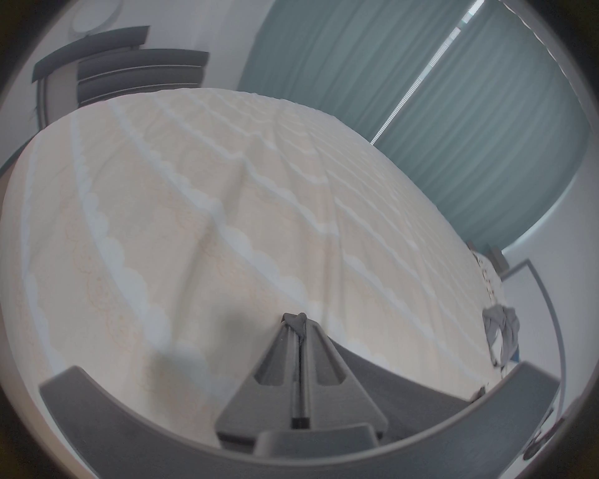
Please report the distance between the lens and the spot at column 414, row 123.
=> 92.9 centimeters
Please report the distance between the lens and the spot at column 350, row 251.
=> 16.7 centimeters
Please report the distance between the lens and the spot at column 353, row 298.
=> 13.4 centimeters
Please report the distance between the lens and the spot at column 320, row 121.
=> 56.7 centimeters
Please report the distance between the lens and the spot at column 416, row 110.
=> 86.8 centimeters
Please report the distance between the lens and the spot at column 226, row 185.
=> 13.5 centimeters
